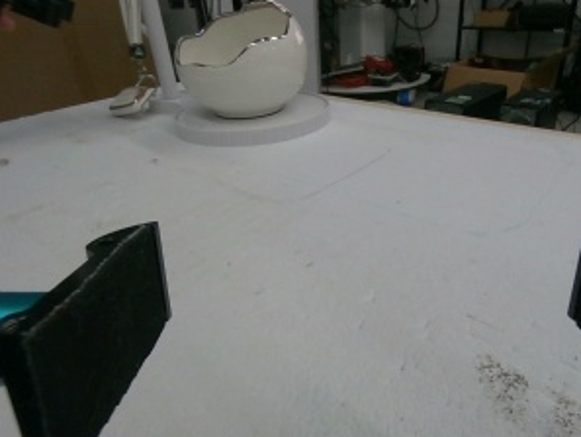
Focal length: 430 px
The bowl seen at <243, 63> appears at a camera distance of 0.388 meters.
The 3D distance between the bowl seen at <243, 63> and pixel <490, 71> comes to 2.359 meters.
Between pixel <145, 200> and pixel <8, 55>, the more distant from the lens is pixel <8, 55>.
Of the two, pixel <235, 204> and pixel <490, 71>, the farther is pixel <490, 71>.
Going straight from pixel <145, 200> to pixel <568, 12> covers 3.002 meters.
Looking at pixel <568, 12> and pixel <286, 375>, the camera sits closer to pixel <286, 375>.
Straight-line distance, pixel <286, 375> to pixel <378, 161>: 0.221 meters.
